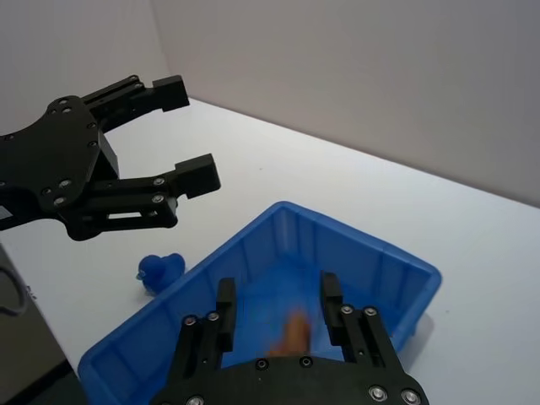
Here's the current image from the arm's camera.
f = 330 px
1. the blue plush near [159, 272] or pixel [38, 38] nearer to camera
The blue plush near [159, 272] is in front.
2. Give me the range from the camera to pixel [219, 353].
Approximately 131 mm.
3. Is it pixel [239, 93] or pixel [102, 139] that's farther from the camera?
Pixel [239, 93] is farther.
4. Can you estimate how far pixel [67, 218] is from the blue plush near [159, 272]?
Roughly 212 mm in a straight line.
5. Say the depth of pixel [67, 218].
That's 151 mm.
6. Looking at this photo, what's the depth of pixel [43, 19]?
Looks like 606 mm.
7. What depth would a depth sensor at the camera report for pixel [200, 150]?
Roughly 610 mm.
